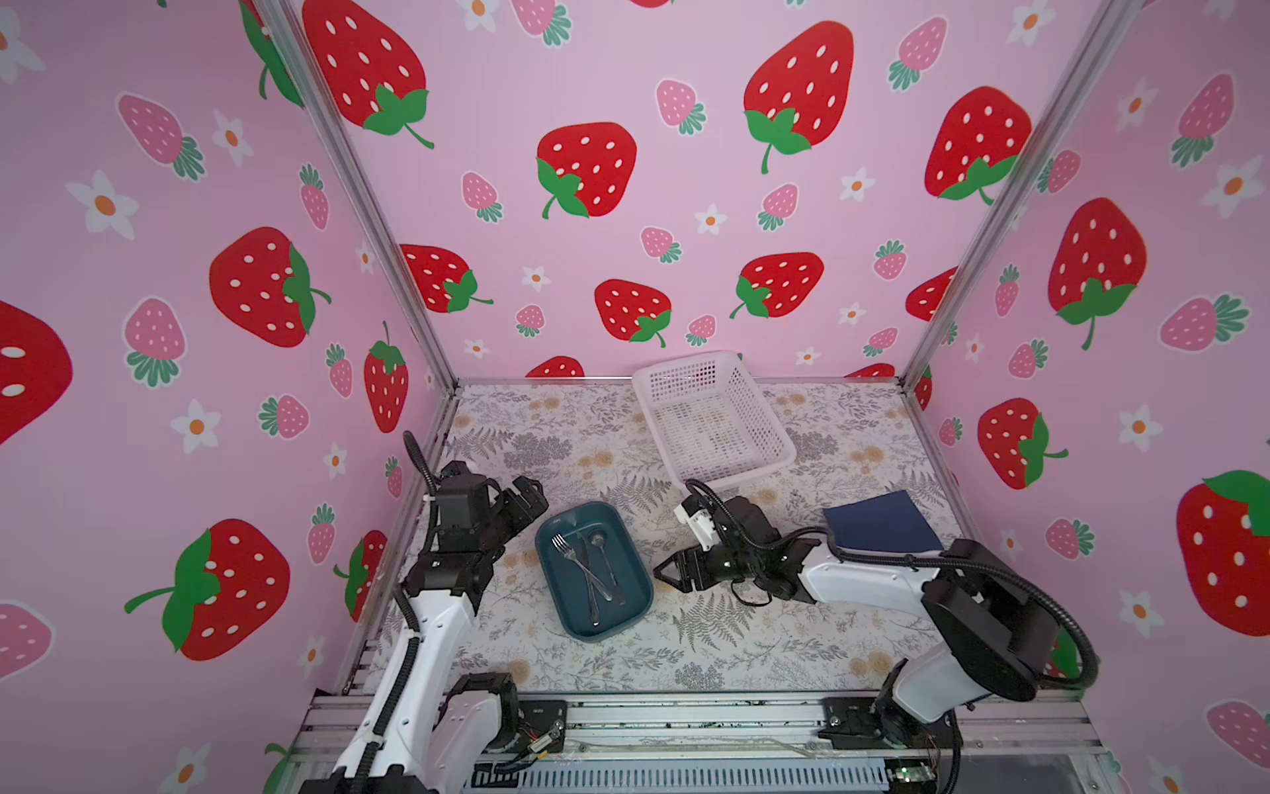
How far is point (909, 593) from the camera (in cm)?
50.3
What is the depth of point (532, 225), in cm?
96.4
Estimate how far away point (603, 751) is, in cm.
73.4
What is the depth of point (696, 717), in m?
0.77
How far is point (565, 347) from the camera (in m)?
1.20
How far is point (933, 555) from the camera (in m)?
0.51
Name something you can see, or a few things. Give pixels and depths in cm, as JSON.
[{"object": "white perforated plastic basket", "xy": [712, 427], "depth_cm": 113.8}]
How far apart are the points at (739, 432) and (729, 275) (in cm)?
35.4
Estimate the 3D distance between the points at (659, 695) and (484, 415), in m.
0.74
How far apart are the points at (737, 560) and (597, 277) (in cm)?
67.6
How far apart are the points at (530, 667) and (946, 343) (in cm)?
112.8
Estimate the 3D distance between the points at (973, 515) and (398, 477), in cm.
125.2
